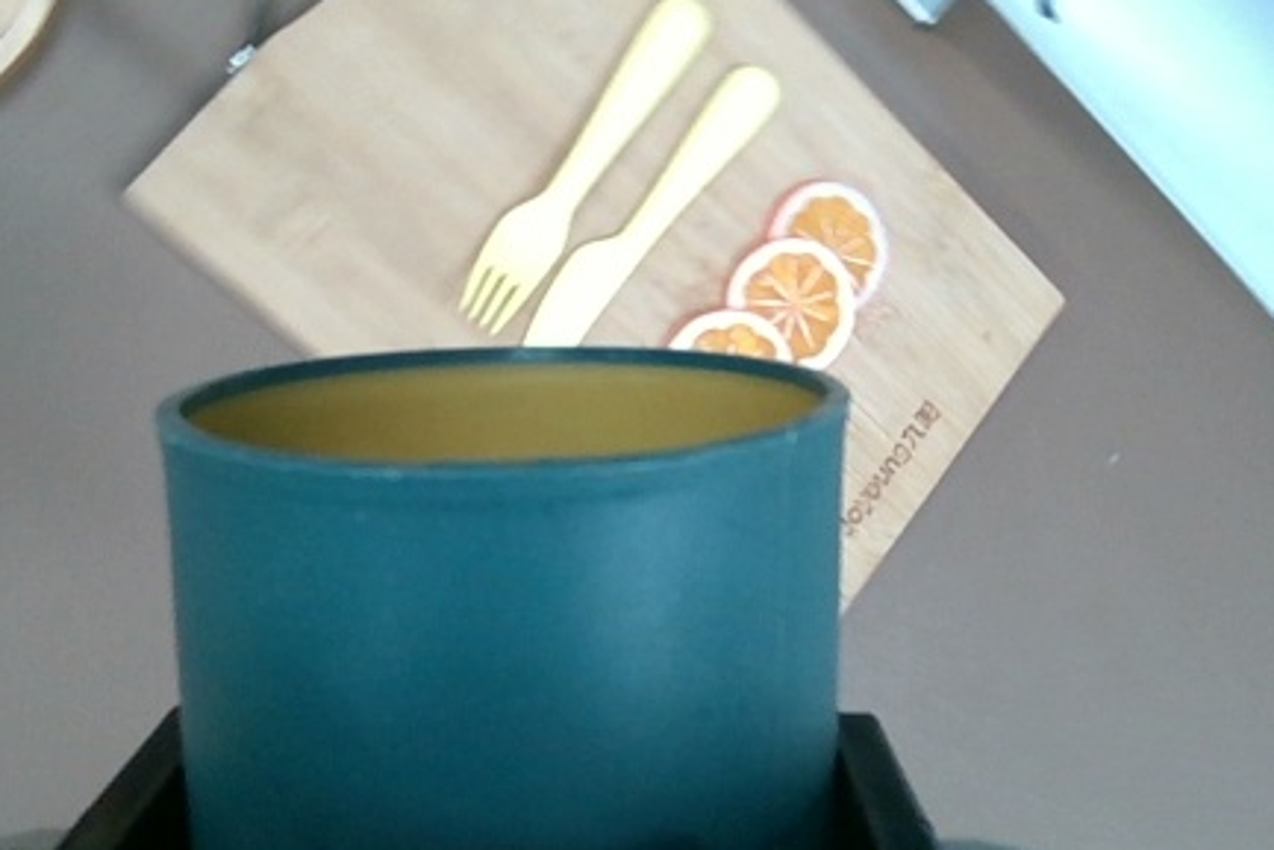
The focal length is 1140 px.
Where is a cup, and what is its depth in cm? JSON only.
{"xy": [510, 633], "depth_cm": 9.8}
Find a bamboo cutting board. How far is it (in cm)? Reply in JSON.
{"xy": [339, 183], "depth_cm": 42.3}
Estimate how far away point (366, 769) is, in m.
0.101
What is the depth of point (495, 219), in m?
0.440
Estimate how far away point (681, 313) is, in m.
0.463
